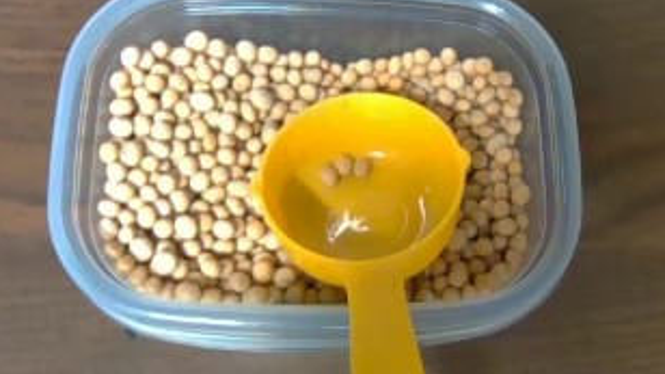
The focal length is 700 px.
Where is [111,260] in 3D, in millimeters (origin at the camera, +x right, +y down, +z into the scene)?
(-65, 22, 217)

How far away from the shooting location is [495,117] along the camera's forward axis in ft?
0.803

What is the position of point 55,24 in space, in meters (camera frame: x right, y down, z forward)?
(-0.115, -0.067, 0.318)

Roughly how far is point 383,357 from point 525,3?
19.9cm

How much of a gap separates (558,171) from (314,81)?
9.1 centimetres

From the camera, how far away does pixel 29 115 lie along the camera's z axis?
0.997 ft

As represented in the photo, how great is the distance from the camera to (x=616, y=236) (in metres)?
0.281

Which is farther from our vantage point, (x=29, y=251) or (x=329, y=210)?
(x=29, y=251)

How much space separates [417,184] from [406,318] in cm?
6.0

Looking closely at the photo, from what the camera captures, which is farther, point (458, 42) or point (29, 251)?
point (29, 251)

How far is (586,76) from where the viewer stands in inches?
12.07

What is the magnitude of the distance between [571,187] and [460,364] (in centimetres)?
8.8

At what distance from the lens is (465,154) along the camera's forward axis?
0.224 meters

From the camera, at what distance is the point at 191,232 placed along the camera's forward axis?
8.92 inches

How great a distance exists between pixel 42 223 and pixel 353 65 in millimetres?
137

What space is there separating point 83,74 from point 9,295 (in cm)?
10.0

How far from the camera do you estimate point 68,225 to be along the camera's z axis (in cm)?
21.3

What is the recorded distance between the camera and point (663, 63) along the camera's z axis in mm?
309

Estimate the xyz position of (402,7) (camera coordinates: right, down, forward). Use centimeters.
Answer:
(2.5, -6.0, 24.5)

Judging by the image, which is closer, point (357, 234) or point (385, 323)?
point (385, 323)

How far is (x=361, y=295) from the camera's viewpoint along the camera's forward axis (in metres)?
0.198

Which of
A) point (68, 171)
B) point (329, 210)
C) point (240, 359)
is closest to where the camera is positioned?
point (68, 171)

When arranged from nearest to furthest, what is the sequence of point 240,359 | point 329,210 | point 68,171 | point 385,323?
point 385,323, point 68,171, point 329,210, point 240,359
